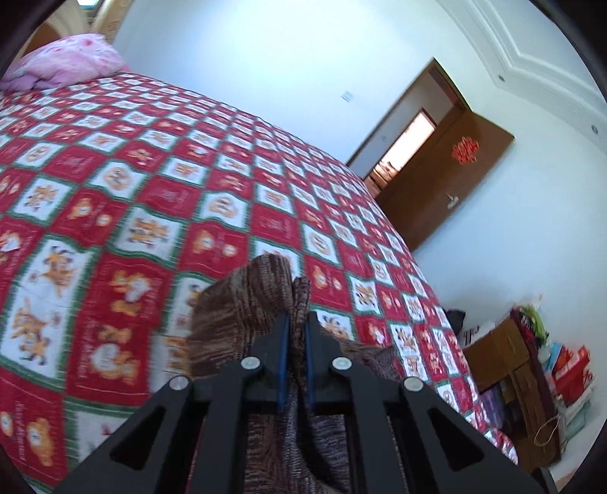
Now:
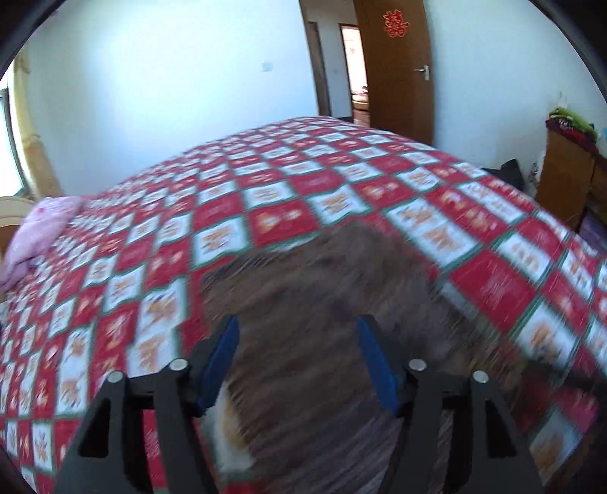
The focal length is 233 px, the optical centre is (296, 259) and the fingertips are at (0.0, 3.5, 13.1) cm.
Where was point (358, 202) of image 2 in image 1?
[376, 303]
